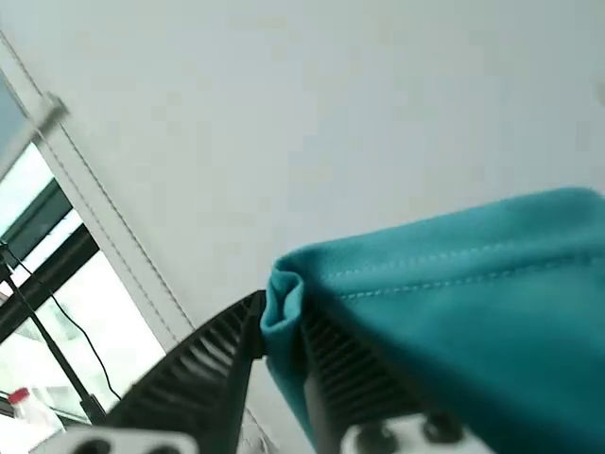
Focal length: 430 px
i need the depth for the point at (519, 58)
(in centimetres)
Around 37 cm

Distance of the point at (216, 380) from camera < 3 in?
Nope

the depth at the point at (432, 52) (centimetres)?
Around 40 cm

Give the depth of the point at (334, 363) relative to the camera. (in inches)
Around 4 in

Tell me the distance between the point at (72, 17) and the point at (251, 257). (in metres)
Around 0.49 m

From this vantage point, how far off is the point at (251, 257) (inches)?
Around 21 in

